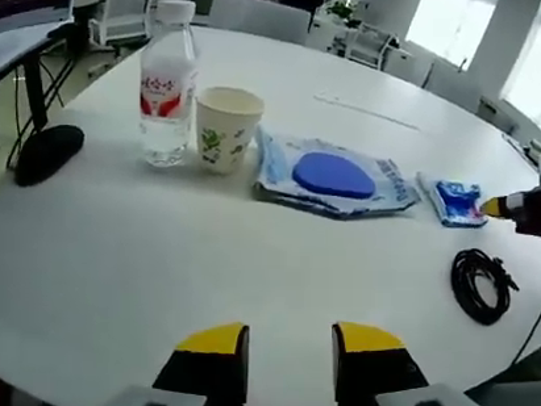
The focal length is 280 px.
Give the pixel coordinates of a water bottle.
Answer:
(166, 80)

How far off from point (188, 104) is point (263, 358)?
0.236 metres

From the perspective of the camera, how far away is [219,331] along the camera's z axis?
0.098 meters

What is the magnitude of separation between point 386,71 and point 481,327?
3.631m

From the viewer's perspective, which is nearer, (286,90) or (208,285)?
(208,285)

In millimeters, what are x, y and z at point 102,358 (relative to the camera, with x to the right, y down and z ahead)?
(-119, 106, 144)

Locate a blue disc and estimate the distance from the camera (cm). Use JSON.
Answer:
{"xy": [333, 174], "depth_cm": 34.0}

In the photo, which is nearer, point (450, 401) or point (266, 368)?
point (450, 401)

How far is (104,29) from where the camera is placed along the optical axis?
1727 mm

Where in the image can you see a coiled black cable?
[481,285]

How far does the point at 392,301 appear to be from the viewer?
0.233 metres

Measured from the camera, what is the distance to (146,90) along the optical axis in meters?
0.228

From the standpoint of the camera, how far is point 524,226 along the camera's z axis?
296mm

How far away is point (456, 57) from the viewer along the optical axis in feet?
9.108

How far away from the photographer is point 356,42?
2970mm

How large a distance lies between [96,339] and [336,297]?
19.7 centimetres

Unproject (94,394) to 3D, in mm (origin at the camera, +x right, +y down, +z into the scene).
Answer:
(-120, 125, 123)

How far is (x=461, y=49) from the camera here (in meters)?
2.666

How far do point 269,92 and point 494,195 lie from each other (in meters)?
0.551

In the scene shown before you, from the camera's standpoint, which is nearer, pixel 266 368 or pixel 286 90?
pixel 266 368

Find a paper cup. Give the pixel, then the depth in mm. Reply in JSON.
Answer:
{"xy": [228, 129], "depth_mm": 262}

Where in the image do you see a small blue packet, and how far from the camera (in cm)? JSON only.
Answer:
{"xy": [463, 201], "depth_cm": 37.7}

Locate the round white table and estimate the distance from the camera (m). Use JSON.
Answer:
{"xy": [125, 272], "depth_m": 0.197}
